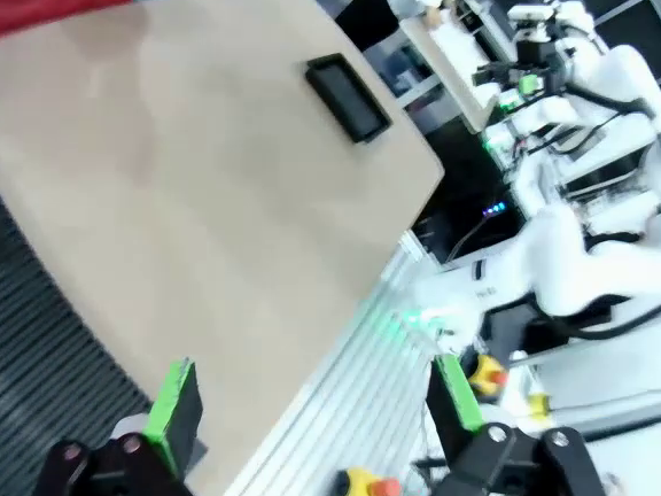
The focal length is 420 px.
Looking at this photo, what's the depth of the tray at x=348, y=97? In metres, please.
I'd estimate 0.80 m.
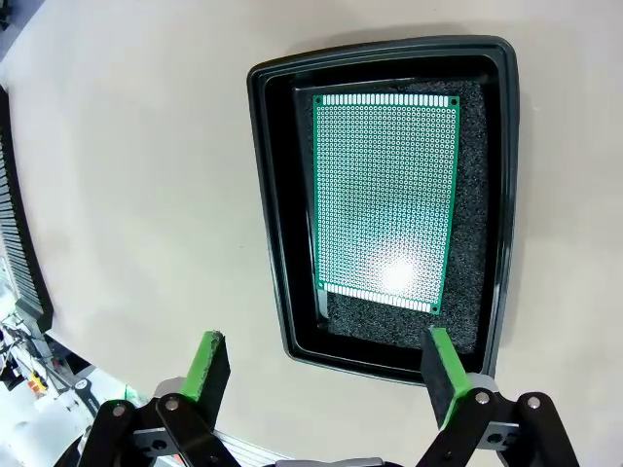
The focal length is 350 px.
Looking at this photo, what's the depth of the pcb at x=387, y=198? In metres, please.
I'd estimate 0.19 m.
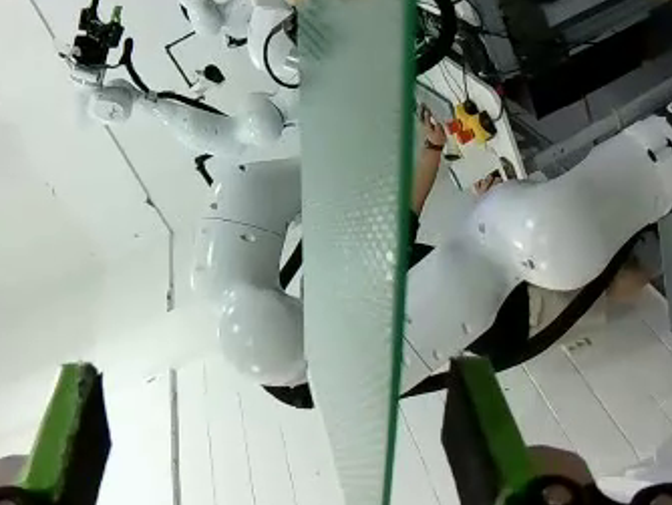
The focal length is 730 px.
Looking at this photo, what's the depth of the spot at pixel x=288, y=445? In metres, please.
I'd estimate 3.45 m.
